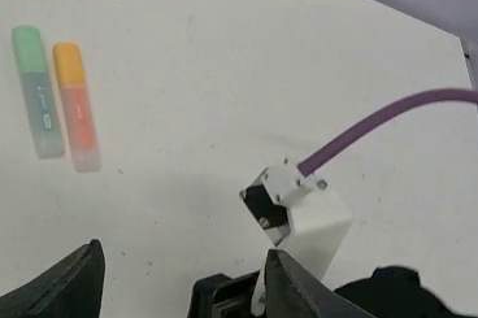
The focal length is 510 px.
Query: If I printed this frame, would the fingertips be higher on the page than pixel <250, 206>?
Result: No
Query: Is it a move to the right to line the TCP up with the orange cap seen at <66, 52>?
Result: No
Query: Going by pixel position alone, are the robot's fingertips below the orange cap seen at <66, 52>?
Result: Yes
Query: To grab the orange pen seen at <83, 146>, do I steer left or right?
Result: Left
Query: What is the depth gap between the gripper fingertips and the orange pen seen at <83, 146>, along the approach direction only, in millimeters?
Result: About 234 millimeters
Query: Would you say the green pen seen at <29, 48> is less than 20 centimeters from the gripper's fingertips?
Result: No
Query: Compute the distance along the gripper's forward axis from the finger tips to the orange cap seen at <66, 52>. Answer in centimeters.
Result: About 30.8 centimeters
